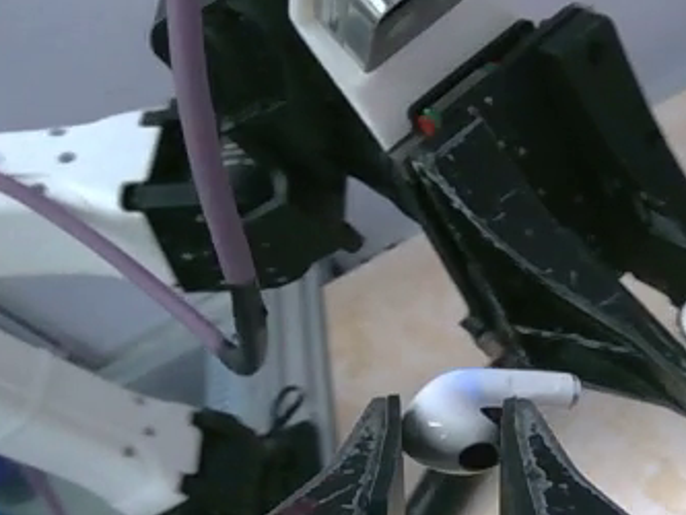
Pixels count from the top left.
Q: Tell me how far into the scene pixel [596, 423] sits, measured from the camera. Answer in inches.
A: 23.6 inches.
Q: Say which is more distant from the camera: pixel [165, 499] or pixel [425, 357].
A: Pixel [425, 357].
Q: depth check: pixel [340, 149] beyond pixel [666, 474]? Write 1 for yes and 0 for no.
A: 0
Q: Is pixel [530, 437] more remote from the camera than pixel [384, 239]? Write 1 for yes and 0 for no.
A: 0
